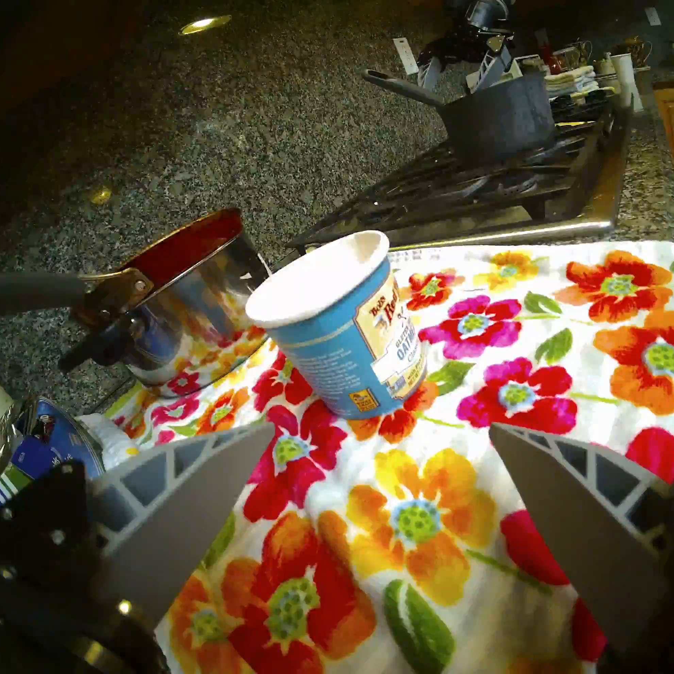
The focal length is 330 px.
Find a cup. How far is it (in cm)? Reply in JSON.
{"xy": [331, 309], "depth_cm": 14.6}
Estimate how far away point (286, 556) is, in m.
0.138
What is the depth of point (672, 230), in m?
0.217
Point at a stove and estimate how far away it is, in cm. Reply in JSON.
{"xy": [557, 190], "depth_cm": 27.5}
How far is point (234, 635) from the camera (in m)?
0.114
